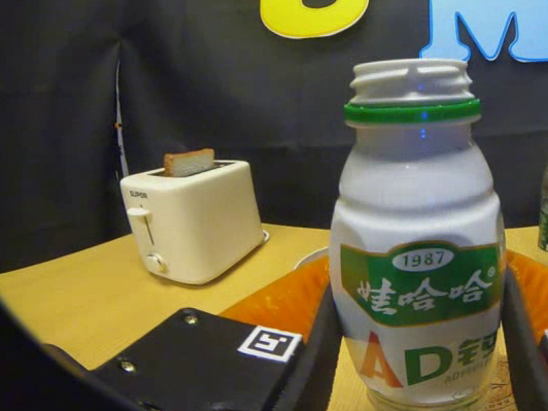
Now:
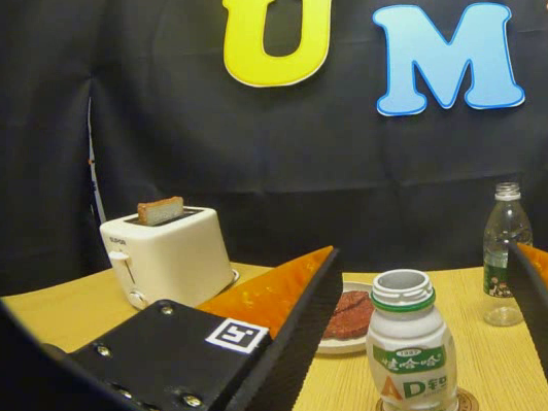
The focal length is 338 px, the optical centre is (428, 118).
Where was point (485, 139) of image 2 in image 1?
[530, 93]
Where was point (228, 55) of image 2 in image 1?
[264, 8]
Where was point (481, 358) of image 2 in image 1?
hidden
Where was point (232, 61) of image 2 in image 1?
[268, 14]
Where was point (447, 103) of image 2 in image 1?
[491, 55]
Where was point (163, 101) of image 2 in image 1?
[195, 58]
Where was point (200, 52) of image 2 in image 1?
[234, 8]
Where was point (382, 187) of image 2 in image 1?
hidden
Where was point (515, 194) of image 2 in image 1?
out of view
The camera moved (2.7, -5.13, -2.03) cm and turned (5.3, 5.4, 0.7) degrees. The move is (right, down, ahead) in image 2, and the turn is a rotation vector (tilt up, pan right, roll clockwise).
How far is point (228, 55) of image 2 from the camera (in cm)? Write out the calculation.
In image 1: (264, 8)
Lens distortion: too large to triangulate
Estimated depth ≈ 70.5 cm
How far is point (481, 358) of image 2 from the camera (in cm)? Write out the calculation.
In image 1: hidden, so can't triangulate
Estimated depth ≈ 26.8 cm
